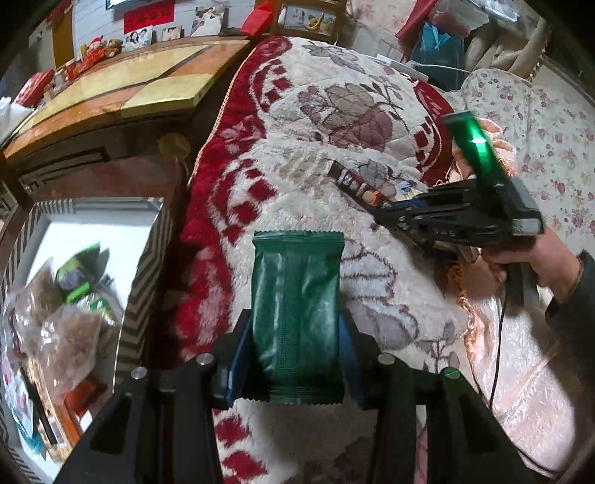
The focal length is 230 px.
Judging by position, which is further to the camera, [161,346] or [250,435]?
[161,346]

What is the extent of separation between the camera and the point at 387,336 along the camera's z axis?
0.550ft

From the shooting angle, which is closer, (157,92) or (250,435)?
(250,435)

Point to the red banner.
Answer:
(148, 16)

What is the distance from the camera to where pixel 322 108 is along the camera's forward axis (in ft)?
1.04

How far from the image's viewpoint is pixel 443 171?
379 millimetres

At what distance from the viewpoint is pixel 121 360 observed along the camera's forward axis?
0.10 m

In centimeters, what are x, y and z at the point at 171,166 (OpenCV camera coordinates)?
(-14.6, -10.7, 22.8)

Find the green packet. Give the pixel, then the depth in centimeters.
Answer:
(296, 312), 10.9 centimeters

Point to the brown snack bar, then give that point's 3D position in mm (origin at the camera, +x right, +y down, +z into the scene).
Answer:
(353, 182), at (70, -86, 251)

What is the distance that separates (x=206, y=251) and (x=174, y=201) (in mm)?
67

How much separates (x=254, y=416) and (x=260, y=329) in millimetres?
92

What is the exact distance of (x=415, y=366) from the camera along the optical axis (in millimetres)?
175

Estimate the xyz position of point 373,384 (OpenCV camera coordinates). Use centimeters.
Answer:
(2.8, 4.5, 6.8)

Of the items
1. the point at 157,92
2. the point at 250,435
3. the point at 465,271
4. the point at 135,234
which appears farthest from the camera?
the point at 157,92

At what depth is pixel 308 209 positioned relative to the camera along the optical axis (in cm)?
23.5

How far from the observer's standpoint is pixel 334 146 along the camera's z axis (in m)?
0.31

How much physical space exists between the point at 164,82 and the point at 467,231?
1.996ft

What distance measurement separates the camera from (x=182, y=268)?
0.19 meters

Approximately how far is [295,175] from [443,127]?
1.184 feet
